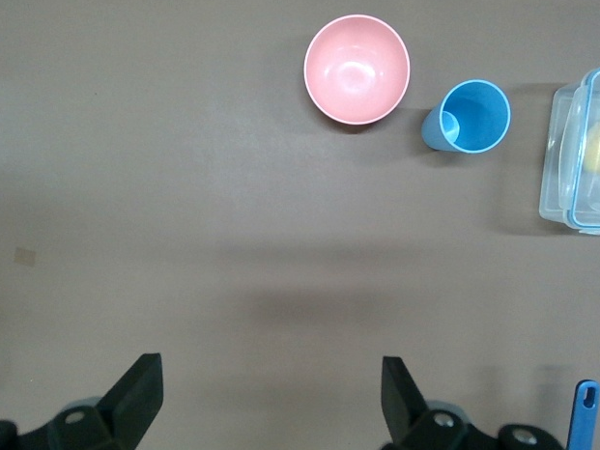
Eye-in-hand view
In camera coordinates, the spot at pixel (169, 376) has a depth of 567 millimetres.
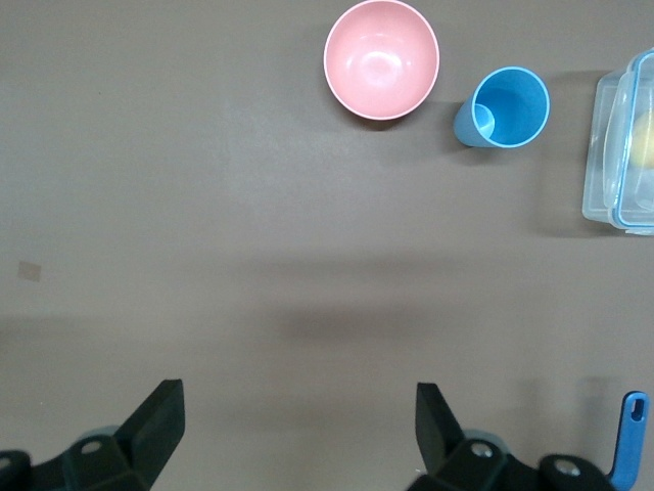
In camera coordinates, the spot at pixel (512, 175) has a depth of 529 millimetres.
